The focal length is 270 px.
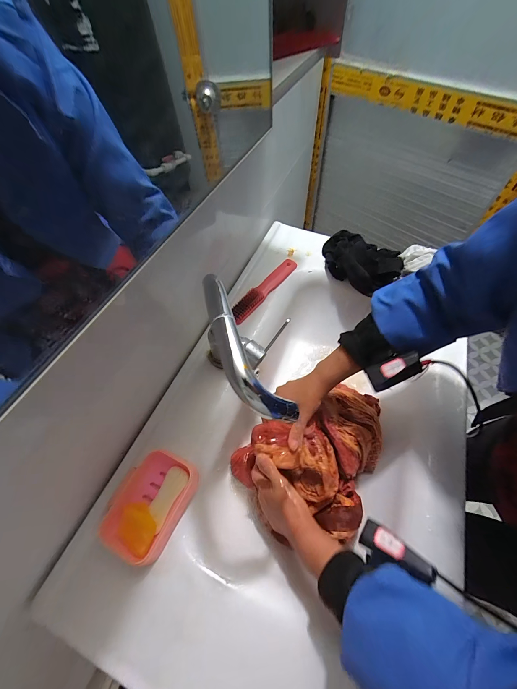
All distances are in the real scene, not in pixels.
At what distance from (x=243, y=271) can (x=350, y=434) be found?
1.292 ft

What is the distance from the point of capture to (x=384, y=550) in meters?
0.277

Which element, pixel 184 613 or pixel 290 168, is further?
pixel 290 168

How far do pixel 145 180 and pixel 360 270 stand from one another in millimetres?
413

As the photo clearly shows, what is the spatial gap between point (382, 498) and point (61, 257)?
2.050 ft

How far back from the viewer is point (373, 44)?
60.9cm

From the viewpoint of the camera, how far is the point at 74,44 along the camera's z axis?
3.589 ft

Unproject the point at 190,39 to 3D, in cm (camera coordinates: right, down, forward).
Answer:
(-16.1, -72.3, 63.8)

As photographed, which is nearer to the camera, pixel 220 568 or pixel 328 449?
pixel 220 568

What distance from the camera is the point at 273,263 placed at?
2.034 feet

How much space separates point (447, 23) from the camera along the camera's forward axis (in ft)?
1.788

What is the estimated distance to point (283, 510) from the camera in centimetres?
34.7

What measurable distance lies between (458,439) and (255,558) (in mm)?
346

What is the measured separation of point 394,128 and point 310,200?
35.4 centimetres

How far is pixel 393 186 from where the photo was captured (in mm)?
784

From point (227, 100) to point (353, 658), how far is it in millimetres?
1014

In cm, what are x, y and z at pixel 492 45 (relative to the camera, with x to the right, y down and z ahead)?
(46.0, -58.8, 52.9)

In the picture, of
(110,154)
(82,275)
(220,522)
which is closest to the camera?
(110,154)

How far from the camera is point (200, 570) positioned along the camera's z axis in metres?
0.343

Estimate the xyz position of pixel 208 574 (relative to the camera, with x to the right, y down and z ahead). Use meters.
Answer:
(-0.063, 0.291, 0.340)

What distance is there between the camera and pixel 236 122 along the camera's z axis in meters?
0.728

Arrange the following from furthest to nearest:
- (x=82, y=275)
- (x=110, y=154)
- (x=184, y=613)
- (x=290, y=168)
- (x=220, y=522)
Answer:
(x=290, y=168) > (x=82, y=275) > (x=220, y=522) > (x=110, y=154) > (x=184, y=613)

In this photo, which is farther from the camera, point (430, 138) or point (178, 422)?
point (430, 138)
